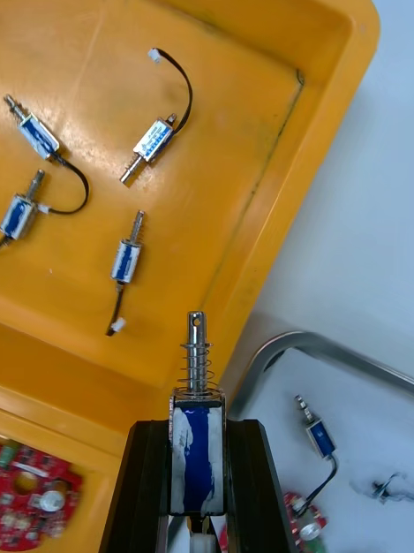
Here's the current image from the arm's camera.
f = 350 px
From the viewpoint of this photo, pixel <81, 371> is 26.0 cm away.
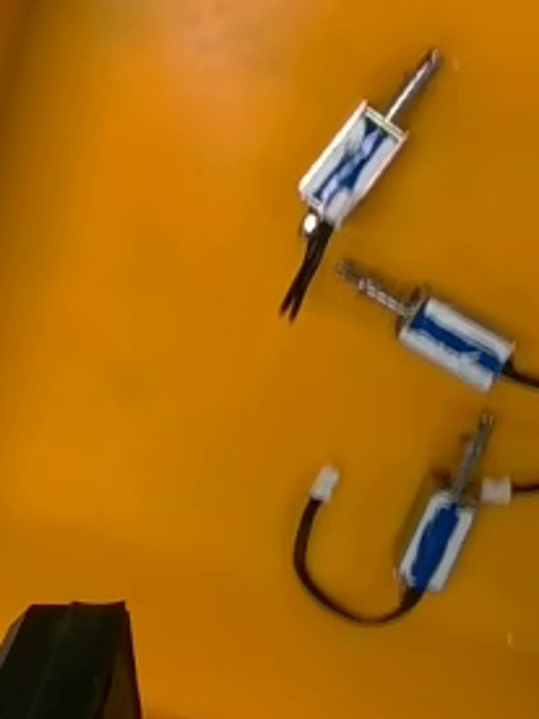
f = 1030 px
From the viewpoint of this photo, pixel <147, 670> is 33.7 cm away.
